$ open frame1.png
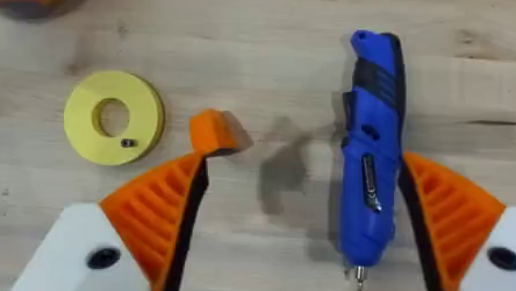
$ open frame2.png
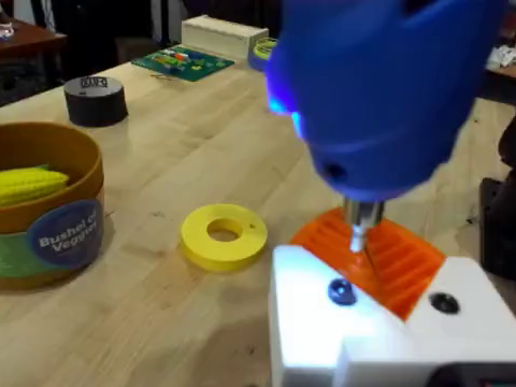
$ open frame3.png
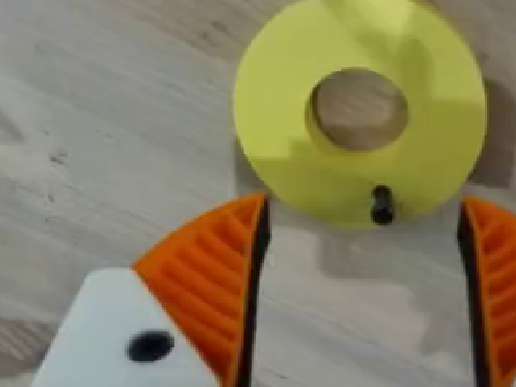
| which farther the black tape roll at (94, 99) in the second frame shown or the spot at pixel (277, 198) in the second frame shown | the black tape roll at (94, 99) in the second frame shown |
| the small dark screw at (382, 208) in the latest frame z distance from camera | 20.4 centimetres |
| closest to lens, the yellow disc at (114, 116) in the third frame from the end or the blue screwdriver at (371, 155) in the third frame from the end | the blue screwdriver |
